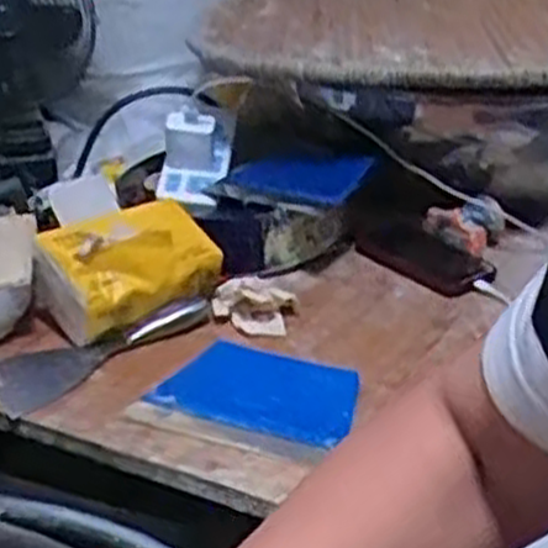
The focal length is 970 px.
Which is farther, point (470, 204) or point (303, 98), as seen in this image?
point (303, 98)

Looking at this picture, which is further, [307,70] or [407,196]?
[407,196]

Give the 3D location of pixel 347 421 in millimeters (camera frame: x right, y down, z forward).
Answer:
(60, 121, 786)

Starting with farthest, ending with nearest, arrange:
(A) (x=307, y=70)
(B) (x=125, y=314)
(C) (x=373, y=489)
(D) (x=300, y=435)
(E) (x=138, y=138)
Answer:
(E) (x=138, y=138)
(A) (x=307, y=70)
(B) (x=125, y=314)
(D) (x=300, y=435)
(C) (x=373, y=489)

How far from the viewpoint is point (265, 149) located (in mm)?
1152

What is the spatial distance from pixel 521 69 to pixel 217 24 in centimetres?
40.7

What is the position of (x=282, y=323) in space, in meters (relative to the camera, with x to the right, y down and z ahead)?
(0.008, 0.048, 0.936)

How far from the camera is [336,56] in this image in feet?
3.35

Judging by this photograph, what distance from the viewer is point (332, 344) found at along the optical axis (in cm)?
90.9

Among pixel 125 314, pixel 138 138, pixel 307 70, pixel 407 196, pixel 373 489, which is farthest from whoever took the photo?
pixel 138 138

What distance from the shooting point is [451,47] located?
1029 mm

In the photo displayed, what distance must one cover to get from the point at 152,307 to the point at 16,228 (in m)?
0.17

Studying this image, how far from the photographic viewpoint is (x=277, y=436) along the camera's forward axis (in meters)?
0.77

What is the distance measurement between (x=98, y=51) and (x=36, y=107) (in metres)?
0.11

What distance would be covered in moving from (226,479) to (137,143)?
0.65 meters

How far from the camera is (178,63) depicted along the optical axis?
141.0 cm

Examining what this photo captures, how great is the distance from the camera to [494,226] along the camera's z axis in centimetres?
108.2

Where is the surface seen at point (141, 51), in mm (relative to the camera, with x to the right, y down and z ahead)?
(-177, -299, 1347)

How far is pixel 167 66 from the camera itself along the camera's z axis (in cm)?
139.5

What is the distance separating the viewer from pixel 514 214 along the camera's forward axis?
1095 mm

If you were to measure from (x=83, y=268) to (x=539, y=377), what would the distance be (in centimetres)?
59.2

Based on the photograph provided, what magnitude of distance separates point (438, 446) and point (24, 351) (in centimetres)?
59.0

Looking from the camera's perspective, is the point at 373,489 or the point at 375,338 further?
the point at 375,338
